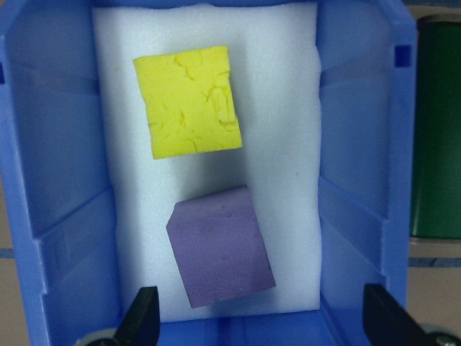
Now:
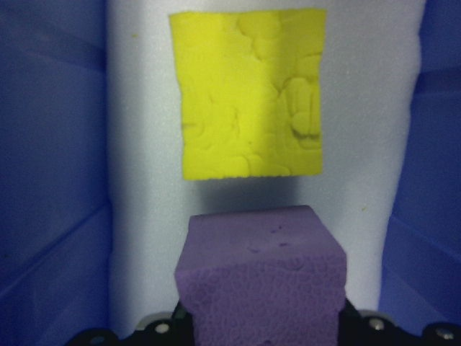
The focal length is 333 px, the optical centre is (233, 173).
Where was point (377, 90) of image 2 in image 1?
[293, 87]
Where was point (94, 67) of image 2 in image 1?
[91, 93]
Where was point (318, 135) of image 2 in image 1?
[235, 122]
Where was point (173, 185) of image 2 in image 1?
[156, 170]
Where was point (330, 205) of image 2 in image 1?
[272, 173]
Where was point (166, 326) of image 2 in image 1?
on the gripper
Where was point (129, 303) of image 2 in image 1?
[133, 262]
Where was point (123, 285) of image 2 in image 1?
[127, 248]
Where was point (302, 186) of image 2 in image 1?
[249, 162]
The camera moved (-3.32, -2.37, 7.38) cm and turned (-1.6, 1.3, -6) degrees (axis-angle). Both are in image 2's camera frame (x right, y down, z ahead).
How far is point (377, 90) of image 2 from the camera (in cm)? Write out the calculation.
Same point in image 1: (293, 87)
Lens distortion: small
Corrected for the turn = (293, 87) rotated by (1.6, -1.3, 6) degrees = (295, 84)
Shift in x = 295 - 377 = -82 px
Pixels from centre = 295 - 233 = 62 px
Depth = (focal length * move right - pixels from centre * move ahead) / shift = (333 * (-3.32) - 62 * 7.38) / (-82) = (-1105.56 - 457.56) / (-82) = -1563.12 / (-82) = 19.1 cm
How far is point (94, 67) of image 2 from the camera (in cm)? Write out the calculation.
Same point in image 1: (91, 93)
Lens distortion: small
Corrected for the turn = (91, 93) rotated by (1.6, -1.3, 6) degrees = (91, 67)
Shift in x = 91 - 94 = -3 px, too small to triangulate
Depth by eye ~ 17.0 cm
